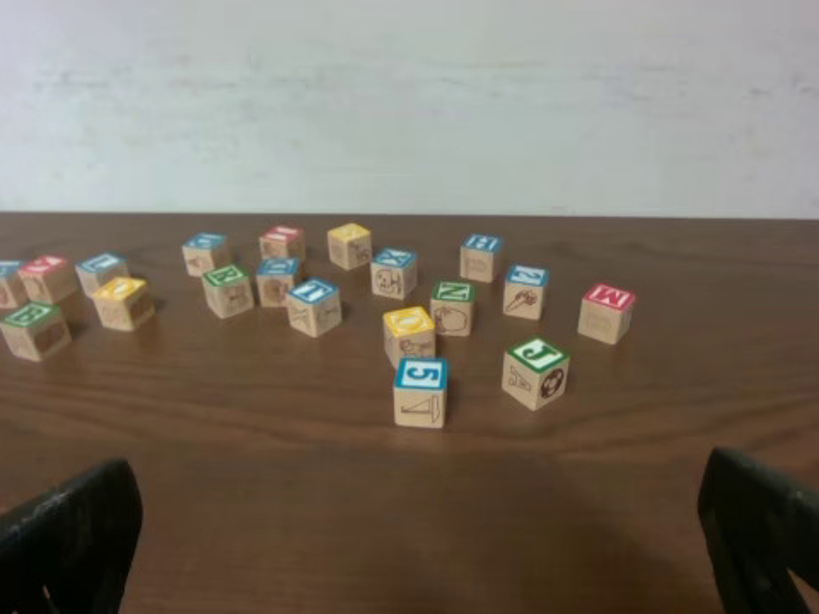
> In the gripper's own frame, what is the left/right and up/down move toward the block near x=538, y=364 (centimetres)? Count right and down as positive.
[7.8, 10.4]
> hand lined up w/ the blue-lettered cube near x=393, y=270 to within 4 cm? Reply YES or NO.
NO
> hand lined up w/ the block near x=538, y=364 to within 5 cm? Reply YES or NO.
NO
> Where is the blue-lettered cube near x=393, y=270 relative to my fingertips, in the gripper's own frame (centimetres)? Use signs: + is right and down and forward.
[-1.6, 9.2, 35.3]
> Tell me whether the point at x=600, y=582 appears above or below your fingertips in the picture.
below
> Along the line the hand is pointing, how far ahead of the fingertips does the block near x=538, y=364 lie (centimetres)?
22.4
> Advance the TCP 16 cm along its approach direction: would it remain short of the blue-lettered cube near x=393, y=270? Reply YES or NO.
YES
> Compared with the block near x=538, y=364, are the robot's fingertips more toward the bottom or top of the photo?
bottom
